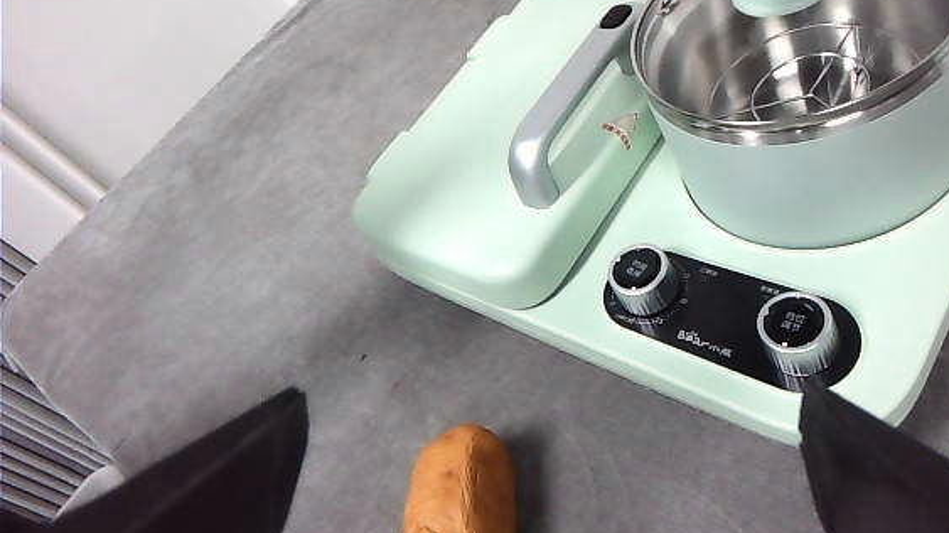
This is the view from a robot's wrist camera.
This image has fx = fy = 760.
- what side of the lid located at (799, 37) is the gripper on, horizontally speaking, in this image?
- Left.
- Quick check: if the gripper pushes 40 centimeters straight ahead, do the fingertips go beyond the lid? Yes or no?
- Yes.
